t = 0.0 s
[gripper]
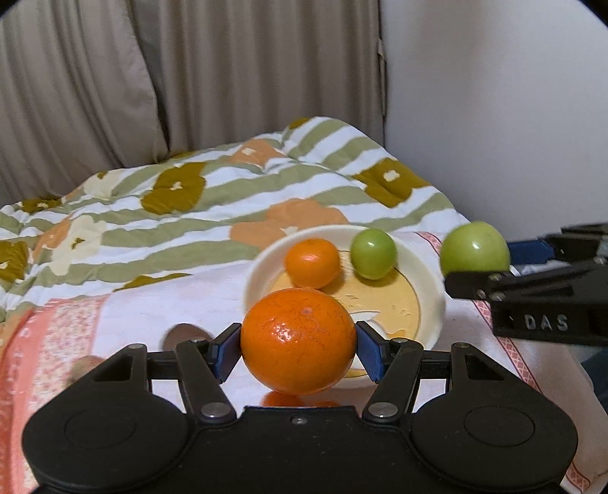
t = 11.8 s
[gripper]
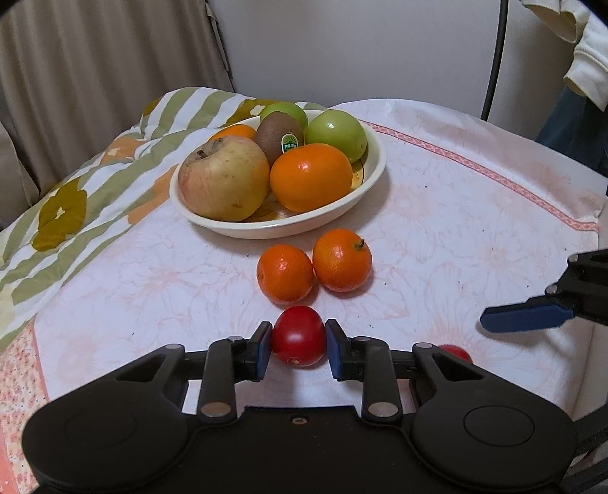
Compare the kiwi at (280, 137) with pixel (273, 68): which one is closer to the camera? The kiwi at (280, 137)
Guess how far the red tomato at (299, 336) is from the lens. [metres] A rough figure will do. 0.14 metres
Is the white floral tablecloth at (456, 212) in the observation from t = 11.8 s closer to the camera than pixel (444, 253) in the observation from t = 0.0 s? No
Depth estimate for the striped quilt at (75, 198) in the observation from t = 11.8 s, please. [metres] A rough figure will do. 0.60 metres
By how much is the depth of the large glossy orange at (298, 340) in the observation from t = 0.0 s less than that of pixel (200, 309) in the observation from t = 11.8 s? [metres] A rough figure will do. 0.07 metres
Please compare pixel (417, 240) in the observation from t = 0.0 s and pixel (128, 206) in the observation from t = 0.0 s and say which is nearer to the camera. Pixel (417, 240) in the observation from t = 0.0 s
